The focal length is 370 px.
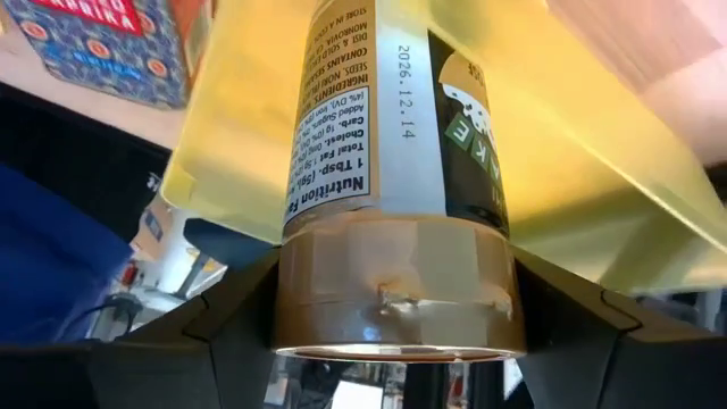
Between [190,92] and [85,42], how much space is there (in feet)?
0.128

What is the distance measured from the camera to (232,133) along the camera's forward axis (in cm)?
19.0

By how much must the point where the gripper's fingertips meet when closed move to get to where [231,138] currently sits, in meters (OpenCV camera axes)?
(-0.078, -0.052, 0.083)

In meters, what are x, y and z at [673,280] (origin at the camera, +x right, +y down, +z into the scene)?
(0.168, 0.041, 0.197)

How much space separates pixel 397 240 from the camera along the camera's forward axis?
0.076 metres

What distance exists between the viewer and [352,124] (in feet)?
0.291

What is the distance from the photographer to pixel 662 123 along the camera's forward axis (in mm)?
178

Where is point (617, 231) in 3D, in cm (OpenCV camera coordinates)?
(15.9, 1.7, 22.8)

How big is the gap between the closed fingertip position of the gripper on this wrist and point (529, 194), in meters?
0.181

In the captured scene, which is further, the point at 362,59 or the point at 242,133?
the point at 242,133

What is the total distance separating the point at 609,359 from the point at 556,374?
0.018 meters

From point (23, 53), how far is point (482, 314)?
0.965ft

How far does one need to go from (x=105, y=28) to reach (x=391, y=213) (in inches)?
5.10

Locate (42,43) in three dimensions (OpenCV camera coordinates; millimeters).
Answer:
(-124, -62, 143)

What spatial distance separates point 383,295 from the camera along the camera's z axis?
0.072 metres

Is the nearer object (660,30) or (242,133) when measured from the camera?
(660,30)

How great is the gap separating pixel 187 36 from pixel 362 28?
7.6 cm

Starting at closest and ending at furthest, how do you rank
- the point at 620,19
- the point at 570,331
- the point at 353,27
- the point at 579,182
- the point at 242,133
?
the point at 570,331 < the point at 353,27 < the point at 620,19 < the point at 242,133 < the point at 579,182

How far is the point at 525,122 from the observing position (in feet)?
0.642

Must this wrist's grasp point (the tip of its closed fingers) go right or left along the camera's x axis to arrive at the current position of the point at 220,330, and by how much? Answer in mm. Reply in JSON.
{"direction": "left", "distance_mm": 35}

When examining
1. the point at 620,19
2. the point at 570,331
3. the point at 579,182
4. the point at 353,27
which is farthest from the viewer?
the point at 579,182

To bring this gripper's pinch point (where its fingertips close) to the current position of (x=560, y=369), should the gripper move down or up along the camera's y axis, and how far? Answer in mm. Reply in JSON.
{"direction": "down", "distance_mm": 18}

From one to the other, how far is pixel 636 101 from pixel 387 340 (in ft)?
0.567

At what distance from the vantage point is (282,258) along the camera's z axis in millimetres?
89

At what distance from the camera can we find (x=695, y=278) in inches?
7.48

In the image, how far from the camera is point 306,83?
108mm

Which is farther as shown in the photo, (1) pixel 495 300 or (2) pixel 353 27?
(2) pixel 353 27
